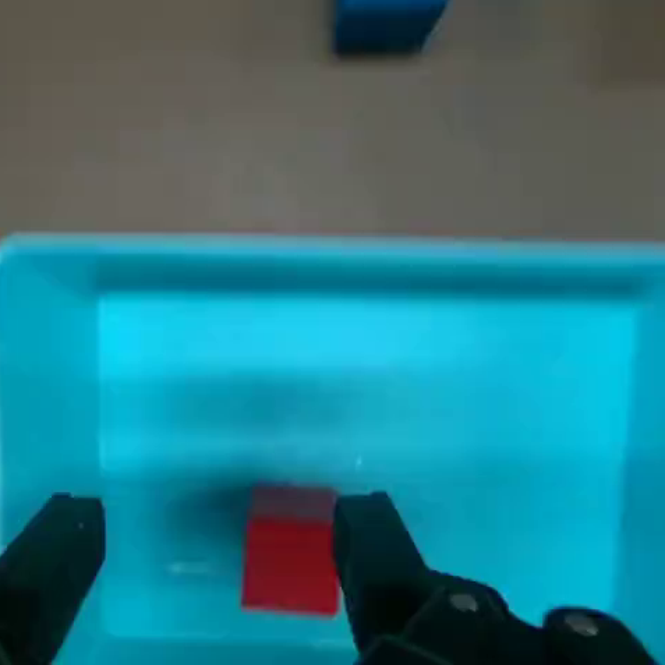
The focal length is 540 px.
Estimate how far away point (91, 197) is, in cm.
30.0
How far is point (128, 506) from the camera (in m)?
0.315
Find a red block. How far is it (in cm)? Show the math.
Location: (287, 568)
Edge pixels: (289, 611), (297, 489)
Apparent span = sqrt((297 - 289)**2 + (611 - 489)**2) = 122 px
True span ~ 6.2 cm
Depth = focal length * true span / apparent span = 540 * 6.2 / 122 = 27.4 cm
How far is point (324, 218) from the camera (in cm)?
29.7
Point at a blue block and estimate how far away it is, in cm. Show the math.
Location: (374, 24)
Edge pixels: (335, 25), (435, 25)
Apparent span = 435 - 335 = 100 px
True span ~ 4.9 cm
Depth = focal length * true span / apparent span = 540 * 4.9 / 100 = 26.5 cm
